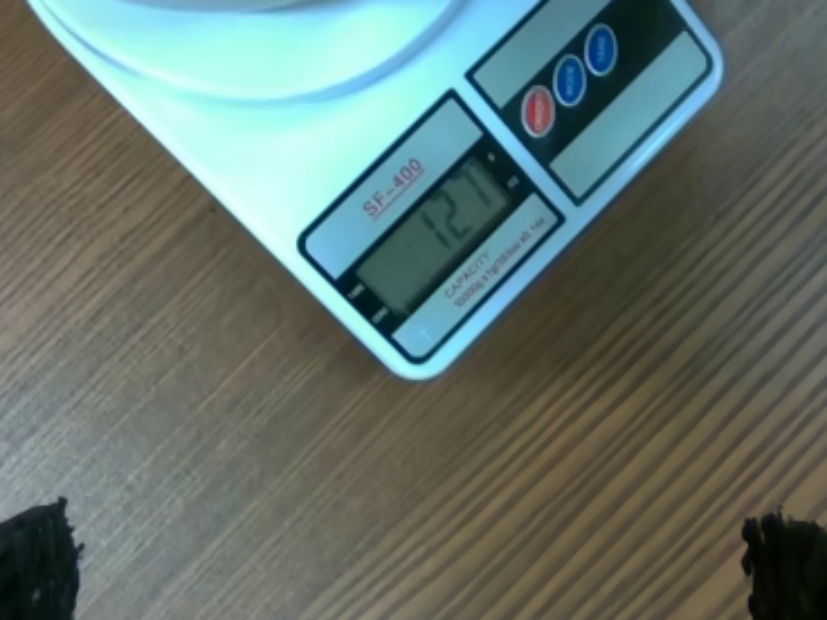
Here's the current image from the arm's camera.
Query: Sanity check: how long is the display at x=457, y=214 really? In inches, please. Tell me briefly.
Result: 2.0in end to end.
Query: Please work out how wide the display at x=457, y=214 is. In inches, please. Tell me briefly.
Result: roughly 0.8in
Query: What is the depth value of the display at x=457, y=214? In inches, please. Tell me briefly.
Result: The depth is 9.0in.
